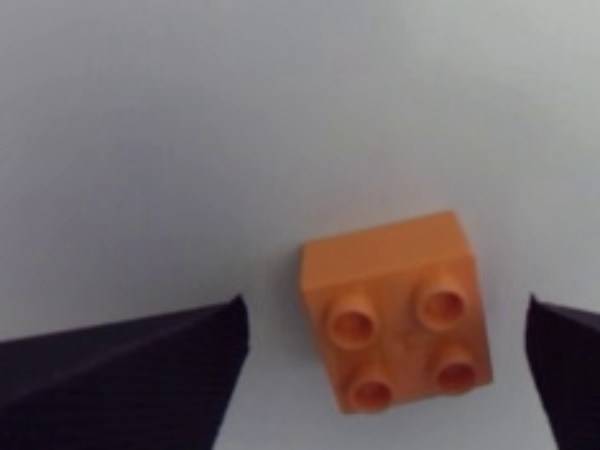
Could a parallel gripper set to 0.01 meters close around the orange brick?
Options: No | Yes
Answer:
No
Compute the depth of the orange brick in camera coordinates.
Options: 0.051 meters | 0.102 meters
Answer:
0.102 meters
